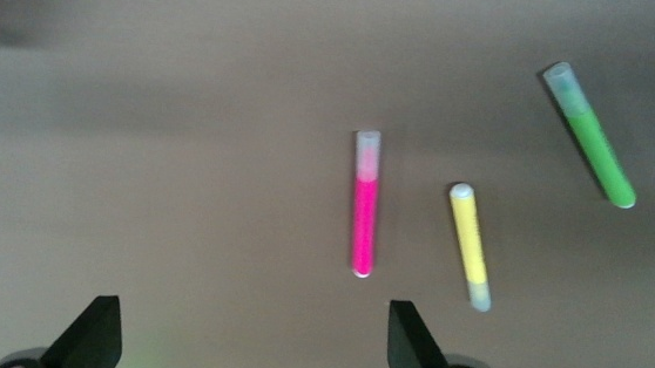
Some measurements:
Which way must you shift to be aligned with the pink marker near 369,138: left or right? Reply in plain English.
The side of the gripper that the pink marker near 369,138 is on is the right.
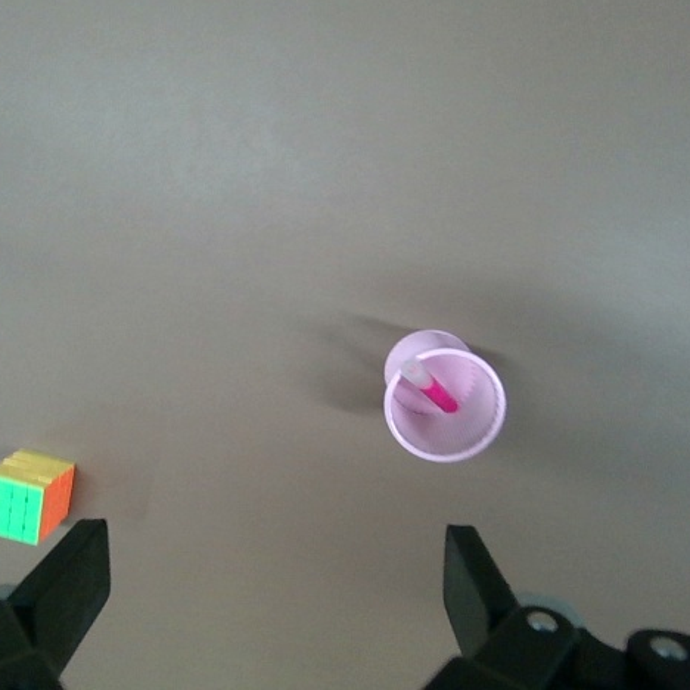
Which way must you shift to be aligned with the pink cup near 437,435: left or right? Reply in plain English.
The side of the gripper that the pink cup near 437,435 is on is the right.
